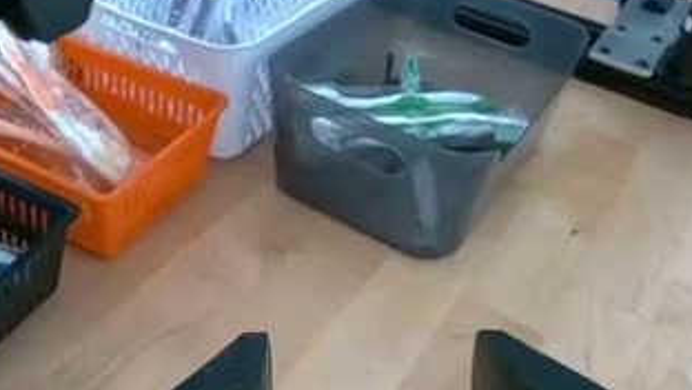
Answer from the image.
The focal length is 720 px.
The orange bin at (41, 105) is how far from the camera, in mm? 389
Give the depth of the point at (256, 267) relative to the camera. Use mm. 386
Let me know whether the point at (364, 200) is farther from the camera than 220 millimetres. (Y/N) Y.
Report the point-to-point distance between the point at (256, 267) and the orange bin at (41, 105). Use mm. 149
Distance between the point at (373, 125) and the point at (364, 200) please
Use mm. 50
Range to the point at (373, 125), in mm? 370
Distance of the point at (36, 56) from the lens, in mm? 413
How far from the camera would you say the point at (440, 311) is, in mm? 377
